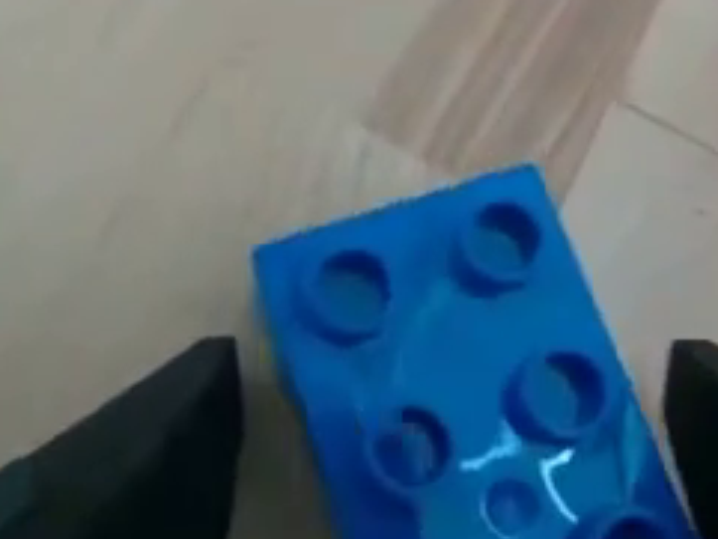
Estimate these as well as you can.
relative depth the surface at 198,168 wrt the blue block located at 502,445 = 20 mm
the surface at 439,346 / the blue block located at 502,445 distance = 10 mm
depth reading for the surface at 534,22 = 118 mm
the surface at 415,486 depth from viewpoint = 86 mm
